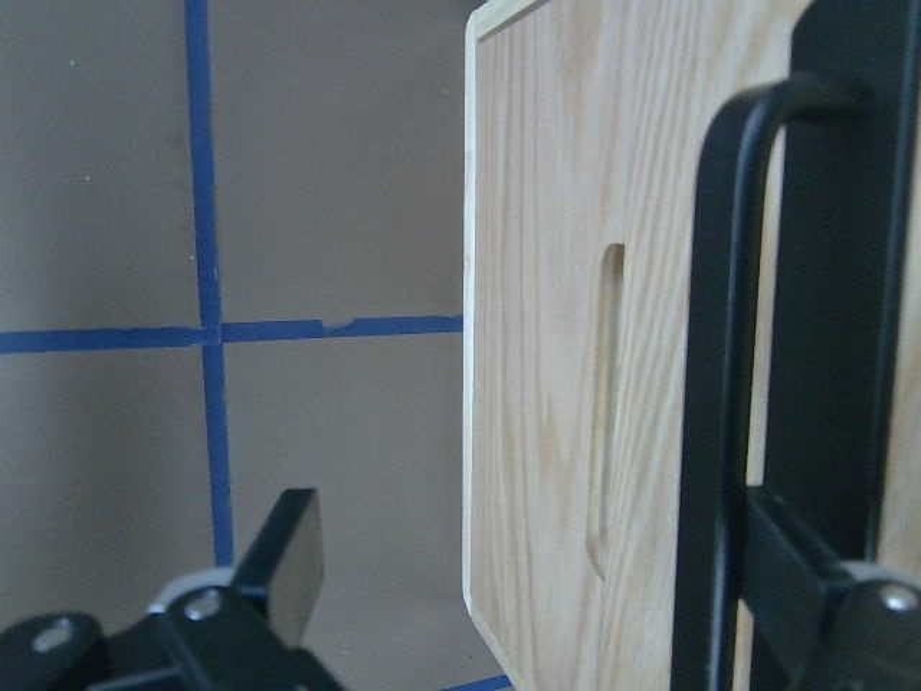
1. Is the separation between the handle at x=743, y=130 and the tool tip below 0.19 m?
Yes
